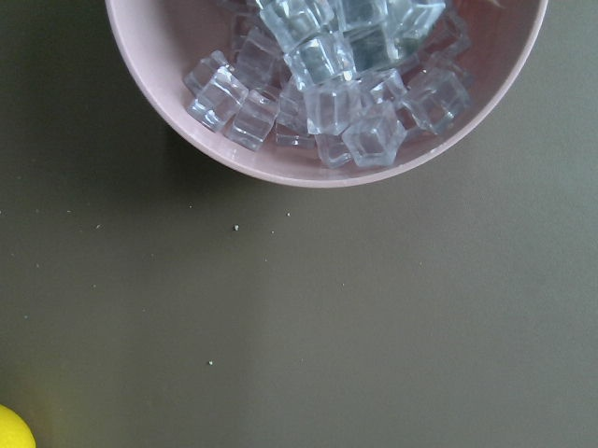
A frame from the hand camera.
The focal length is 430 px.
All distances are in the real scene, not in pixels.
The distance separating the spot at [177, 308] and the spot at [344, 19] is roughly 22.0 centimeters.
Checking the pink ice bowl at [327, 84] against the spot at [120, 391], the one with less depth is the pink ice bowl at [327, 84].
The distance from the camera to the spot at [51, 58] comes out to 29.8 centimeters.
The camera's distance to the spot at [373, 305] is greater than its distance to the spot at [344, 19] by 10.1 centimeters.
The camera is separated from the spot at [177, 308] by 31.0 centimeters.
